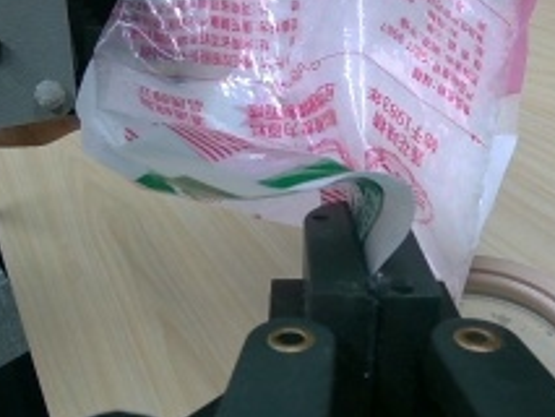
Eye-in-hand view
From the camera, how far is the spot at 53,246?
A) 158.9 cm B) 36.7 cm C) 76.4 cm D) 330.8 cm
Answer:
B
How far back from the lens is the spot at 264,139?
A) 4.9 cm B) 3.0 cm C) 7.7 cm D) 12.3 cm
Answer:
D
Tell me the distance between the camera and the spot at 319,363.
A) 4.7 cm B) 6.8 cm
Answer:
B
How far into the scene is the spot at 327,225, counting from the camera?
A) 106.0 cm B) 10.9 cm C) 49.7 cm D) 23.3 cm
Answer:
B
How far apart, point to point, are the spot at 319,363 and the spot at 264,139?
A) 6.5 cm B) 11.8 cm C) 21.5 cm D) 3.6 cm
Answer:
A
